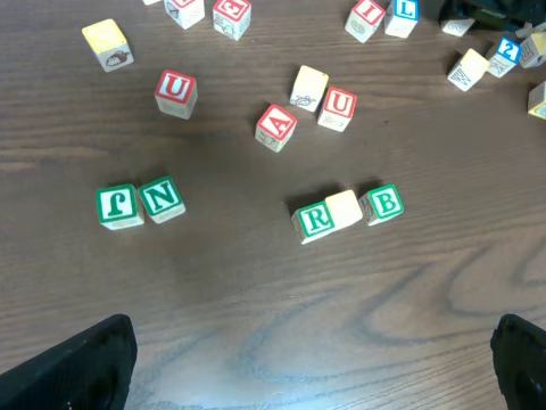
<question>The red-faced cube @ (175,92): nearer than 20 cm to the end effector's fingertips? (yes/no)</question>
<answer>No</answer>
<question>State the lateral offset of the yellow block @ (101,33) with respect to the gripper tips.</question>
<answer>Close to 19.5 cm left.</answer>
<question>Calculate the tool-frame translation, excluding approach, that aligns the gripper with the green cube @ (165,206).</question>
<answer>It's 12.4 cm left and 6.7 cm down in the gripper's frame.</answer>
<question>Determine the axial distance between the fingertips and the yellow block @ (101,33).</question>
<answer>30.5 cm more.</answer>
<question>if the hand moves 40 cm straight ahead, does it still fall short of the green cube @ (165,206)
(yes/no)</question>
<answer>No</answer>
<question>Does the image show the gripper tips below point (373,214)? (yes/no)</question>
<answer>Yes.</answer>
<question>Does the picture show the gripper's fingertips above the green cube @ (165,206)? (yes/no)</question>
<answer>No.</answer>
